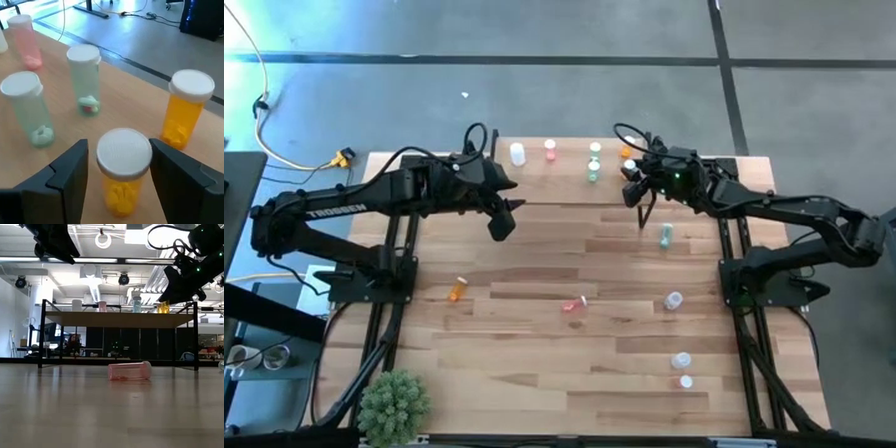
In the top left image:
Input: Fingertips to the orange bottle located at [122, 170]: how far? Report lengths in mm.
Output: 24 mm
